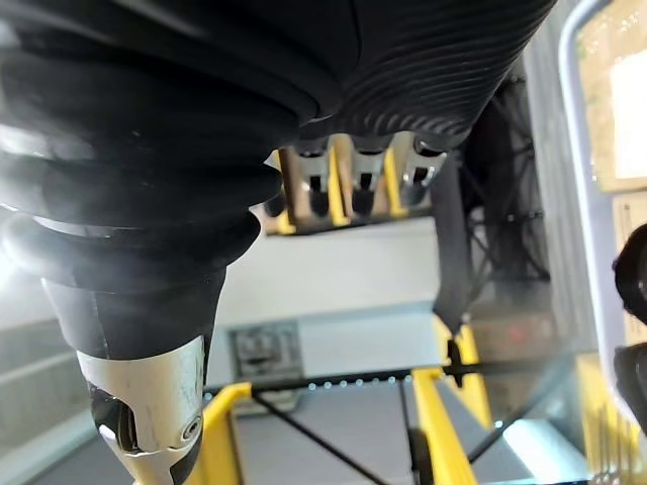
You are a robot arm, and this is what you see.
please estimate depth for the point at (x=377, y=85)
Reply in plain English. About 2.8in.
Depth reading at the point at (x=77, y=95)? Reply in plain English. The depth is 1.6in.
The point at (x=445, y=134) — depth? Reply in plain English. Somewhere near 3.7in.
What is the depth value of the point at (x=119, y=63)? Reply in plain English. 1.6in.
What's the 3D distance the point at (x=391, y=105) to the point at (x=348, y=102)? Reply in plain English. Approximately 0.5in.
